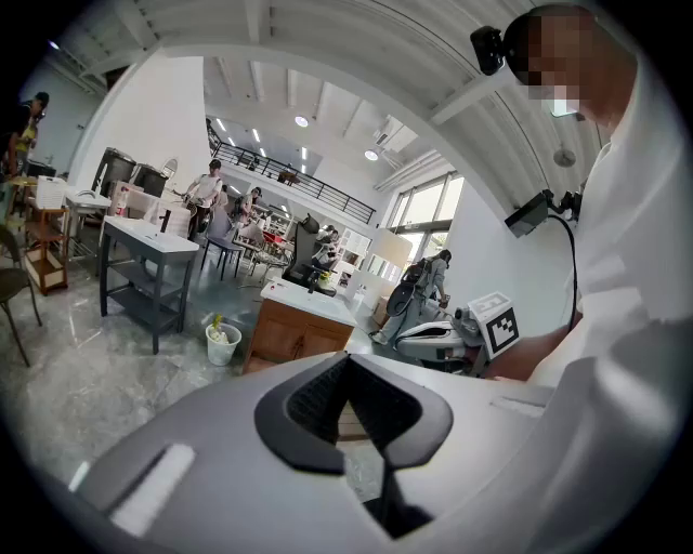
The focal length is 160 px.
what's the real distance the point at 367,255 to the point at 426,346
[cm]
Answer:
About 390.0 cm apart.
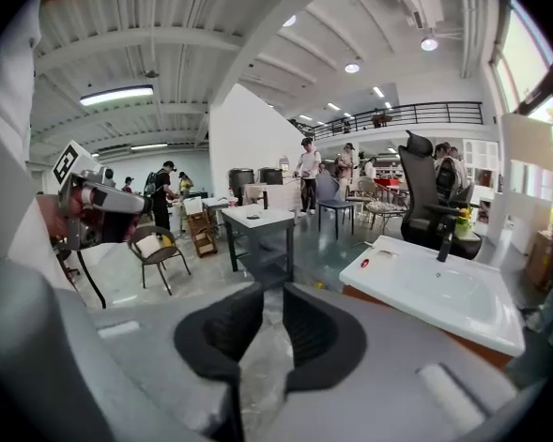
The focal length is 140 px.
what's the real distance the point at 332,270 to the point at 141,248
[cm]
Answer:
About 198.9 cm apart.
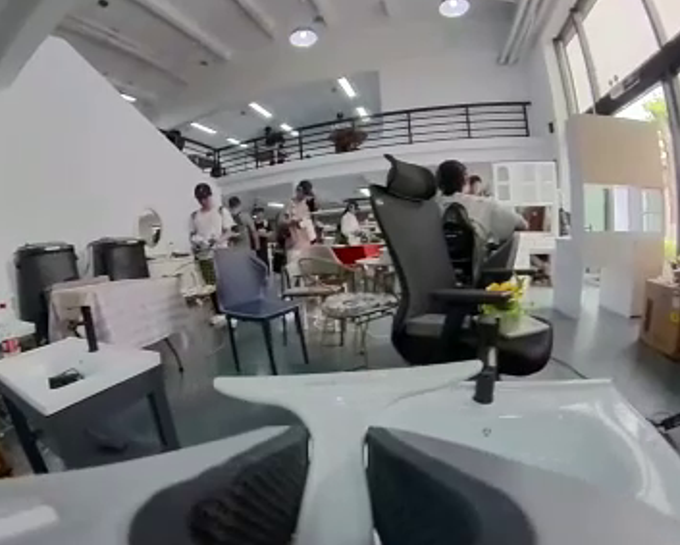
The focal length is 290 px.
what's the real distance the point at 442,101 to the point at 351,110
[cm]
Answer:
About 209.3 cm apart.
